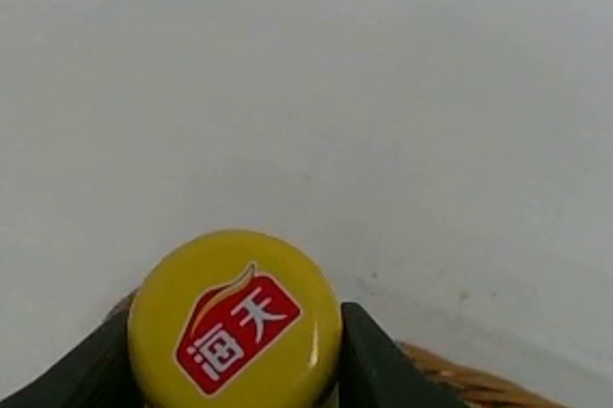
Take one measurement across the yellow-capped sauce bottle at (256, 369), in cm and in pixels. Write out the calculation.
True size ≈ 3.0 cm
Edges: (135, 371), (333, 369)
Apparent size = √((333 - 135)² + (371 - 369)²) = 198 px
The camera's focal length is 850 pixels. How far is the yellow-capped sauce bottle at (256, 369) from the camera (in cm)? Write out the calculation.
Distance from the camera = focal length × true size / apparent size = 850 × 3.0 / 198 = 12.9 cm
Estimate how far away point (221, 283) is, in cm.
13.1
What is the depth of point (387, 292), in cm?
37.5
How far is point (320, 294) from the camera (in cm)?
13.1
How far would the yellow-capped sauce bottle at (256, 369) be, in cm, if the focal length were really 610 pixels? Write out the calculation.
Distance from the camera = focal length × true size / apparent size = 610 × 3.0 / 198 = 9.2 cm
